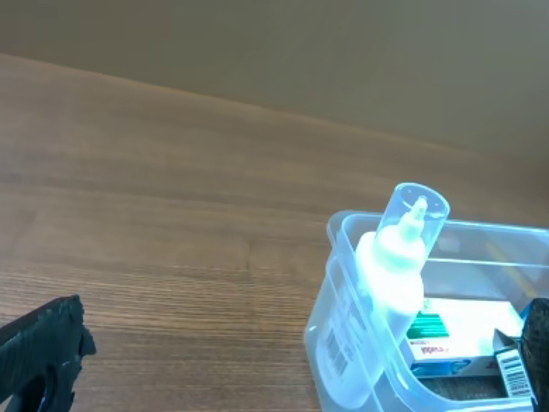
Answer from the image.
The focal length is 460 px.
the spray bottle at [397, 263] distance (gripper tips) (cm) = 14.9
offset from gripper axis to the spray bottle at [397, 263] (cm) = right: 4.7; down: 7.9
